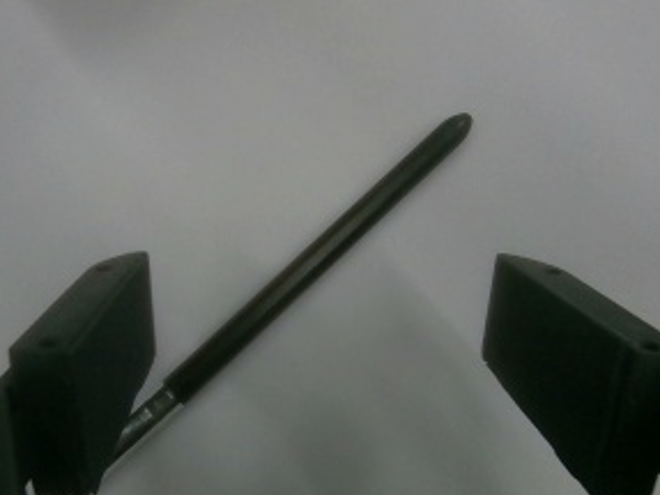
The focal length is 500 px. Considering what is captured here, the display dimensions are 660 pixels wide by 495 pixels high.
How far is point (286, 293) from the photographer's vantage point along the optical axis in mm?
126

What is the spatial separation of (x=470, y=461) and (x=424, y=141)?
0.084 metres

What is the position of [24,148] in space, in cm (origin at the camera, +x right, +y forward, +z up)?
(-8.2, 12.6, 2.7)

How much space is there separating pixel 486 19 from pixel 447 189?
5.5 centimetres

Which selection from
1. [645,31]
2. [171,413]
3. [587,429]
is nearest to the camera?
[587,429]

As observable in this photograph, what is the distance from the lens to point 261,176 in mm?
134

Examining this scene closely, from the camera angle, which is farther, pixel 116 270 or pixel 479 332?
pixel 479 332

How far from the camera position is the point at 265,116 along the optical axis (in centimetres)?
13.8

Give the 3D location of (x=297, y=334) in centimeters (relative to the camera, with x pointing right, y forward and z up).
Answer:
(-0.9, 12.8, -2.2)

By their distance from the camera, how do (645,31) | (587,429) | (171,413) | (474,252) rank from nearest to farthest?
1. (587,429)
2. (171,413)
3. (474,252)
4. (645,31)

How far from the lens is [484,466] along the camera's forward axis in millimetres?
130

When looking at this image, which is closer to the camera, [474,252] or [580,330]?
[580,330]

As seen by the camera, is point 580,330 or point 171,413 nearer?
point 580,330

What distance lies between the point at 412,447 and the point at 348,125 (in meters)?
0.086

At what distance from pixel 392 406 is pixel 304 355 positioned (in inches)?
1.00

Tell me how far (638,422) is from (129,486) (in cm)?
10.5

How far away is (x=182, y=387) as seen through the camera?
0.389 feet

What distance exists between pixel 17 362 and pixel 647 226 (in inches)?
6.18

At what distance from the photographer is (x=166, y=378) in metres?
0.119

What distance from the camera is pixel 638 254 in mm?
147

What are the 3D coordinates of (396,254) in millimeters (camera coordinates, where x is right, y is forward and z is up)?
(17, 136, -2)

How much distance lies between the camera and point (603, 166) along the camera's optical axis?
150 millimetres

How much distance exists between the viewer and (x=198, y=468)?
0.390ft
